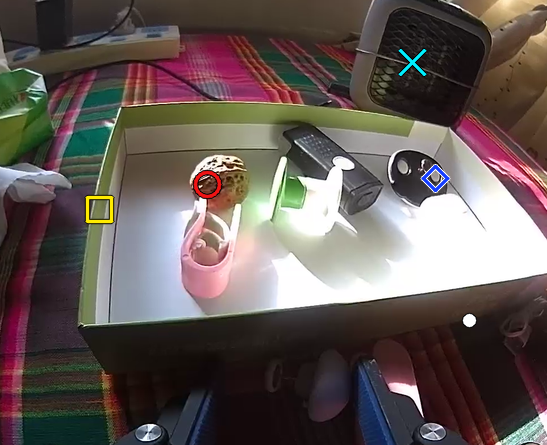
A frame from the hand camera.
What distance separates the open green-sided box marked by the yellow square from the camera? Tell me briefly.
Somewhere near 5.2 inches.

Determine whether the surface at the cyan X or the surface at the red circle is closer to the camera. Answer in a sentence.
The surface at the red circle is the nearer one.

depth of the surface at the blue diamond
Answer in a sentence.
I'd say 8.7 inches.

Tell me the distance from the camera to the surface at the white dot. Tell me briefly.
About 6.2 inches from the camera.

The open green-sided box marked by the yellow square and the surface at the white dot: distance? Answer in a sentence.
My estimate is 7.3 inches.

